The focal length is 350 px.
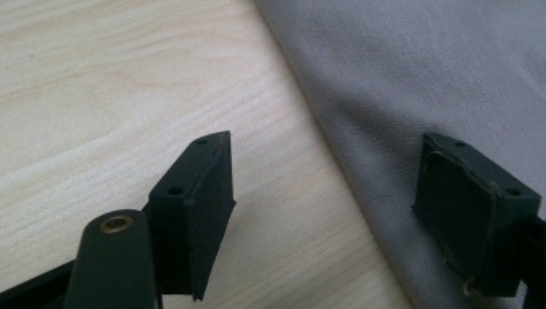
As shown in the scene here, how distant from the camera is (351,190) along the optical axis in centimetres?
12.2

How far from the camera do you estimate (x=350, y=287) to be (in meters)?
0.109

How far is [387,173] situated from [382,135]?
0.010 m

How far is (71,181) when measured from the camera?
12.0 cm

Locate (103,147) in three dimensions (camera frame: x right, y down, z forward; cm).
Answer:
(-5.8, -0.3, 12.5)

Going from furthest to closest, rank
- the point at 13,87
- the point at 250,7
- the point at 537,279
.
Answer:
the point at 250,7 > the point at 13,87 > the point at 537,279

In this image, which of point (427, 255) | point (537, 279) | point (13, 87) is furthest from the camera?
point (13, 87)

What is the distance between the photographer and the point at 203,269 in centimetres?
7.5

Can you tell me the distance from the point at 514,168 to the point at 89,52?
152 mm

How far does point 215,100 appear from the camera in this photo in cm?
13.4

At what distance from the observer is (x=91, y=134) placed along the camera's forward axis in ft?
0.416

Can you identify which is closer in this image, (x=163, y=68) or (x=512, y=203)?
(x=512, y=203)

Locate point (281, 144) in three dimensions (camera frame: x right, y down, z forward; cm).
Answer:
(0.3, -0.4, 12.8)

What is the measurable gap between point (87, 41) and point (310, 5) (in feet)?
0.295

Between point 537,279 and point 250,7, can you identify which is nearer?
point 537,279

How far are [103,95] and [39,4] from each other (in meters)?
0.056

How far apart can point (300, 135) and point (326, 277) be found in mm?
50

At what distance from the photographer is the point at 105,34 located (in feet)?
0.474

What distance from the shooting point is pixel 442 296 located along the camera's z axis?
0.084m

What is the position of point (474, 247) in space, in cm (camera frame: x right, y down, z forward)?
(4.2, 2.0, 7.1)

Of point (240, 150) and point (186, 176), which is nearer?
point (186, 176)

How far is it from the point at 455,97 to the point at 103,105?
0.118m

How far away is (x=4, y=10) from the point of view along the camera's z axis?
147mm
